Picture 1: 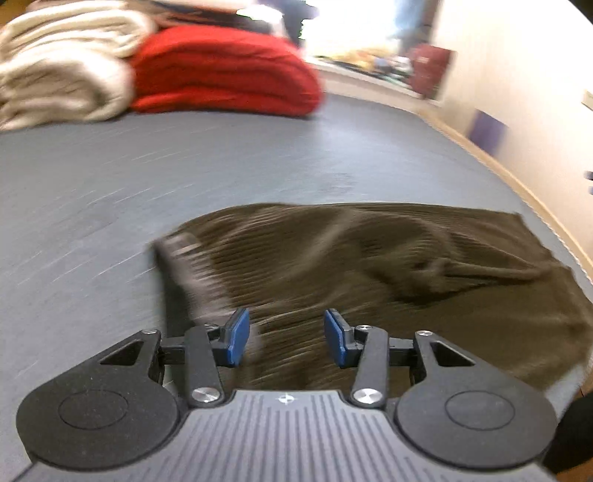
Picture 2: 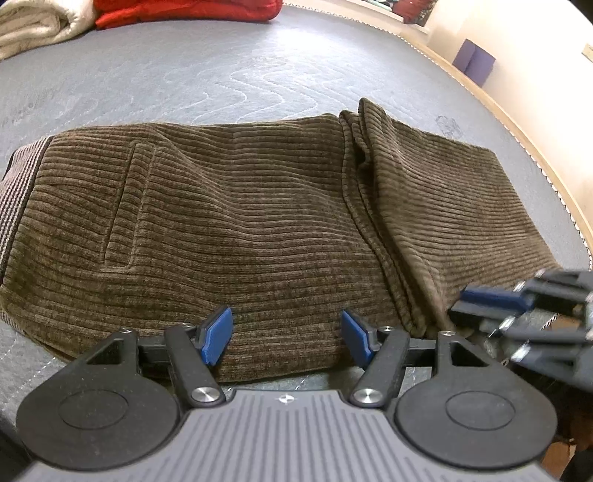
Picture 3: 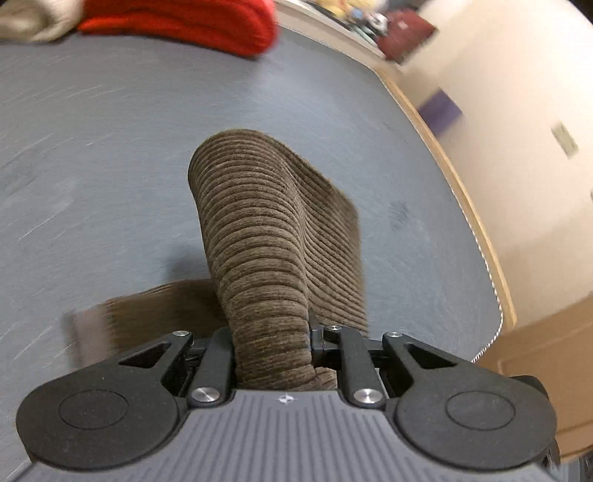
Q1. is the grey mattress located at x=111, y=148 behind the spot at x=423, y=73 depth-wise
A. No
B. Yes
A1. A

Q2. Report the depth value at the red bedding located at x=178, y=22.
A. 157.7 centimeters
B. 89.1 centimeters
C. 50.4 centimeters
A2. C

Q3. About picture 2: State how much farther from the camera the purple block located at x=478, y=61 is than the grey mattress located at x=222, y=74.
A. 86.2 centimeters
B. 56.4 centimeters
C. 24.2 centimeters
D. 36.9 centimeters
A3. B

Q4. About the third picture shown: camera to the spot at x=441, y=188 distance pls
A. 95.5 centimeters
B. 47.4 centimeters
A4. A

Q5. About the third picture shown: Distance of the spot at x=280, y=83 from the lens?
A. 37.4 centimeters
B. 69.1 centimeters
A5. B

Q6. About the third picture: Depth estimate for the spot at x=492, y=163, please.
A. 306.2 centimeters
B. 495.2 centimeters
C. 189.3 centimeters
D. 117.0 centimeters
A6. D

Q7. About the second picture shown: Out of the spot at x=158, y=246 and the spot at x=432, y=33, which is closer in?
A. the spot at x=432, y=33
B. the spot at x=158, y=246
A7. B

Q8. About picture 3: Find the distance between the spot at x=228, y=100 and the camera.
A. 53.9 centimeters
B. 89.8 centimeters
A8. A

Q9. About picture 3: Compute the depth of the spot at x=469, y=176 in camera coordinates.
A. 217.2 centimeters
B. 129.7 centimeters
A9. B

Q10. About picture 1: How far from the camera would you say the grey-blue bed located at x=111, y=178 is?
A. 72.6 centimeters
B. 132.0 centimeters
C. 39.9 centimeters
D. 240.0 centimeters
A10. C

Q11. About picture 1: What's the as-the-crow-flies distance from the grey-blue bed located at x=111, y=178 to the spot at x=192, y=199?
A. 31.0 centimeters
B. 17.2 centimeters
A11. B

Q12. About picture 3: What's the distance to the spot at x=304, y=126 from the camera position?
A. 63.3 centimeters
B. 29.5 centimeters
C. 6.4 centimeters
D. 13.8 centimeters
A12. A

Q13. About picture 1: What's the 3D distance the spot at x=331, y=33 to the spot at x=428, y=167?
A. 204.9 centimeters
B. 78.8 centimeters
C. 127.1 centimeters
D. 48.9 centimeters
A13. C

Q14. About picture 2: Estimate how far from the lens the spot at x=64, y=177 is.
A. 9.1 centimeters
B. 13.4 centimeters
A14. B

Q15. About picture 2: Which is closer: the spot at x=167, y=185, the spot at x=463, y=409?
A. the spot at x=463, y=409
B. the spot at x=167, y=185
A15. A

